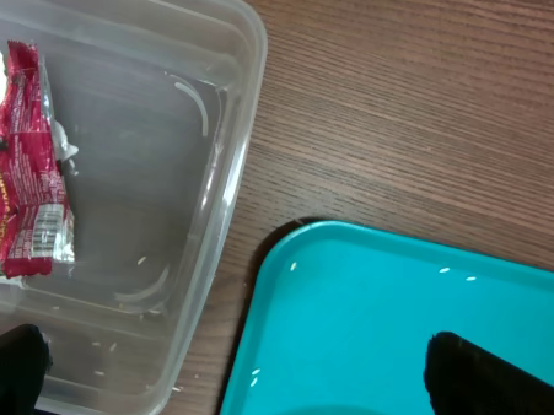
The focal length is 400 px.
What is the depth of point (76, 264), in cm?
26.5
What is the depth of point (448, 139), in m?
0.272
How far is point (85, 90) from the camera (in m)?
0.259
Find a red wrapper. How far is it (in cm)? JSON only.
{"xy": [7, 222], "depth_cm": 22.4}
